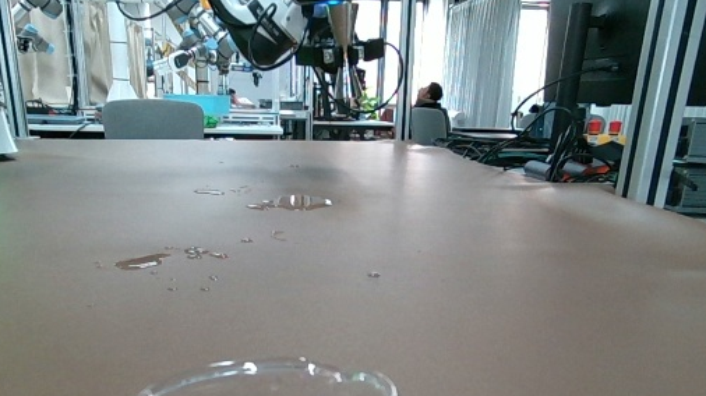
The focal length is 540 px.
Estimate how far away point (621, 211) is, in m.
0.623
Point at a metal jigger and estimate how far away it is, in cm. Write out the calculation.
Position in the image: (342, 13)
Endpoints: (342, 3), (346, 113)
Span in pixels = sqrt((346 - 342)**2 + (113 - 3)**2) = 110 px
Physical span ~ 17.0 cm
Distance from the camera = focal length * physical span / span in pixels = 540 * 17.0 / 110 = 83.5 cm
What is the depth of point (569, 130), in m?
0.938
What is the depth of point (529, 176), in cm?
102.8
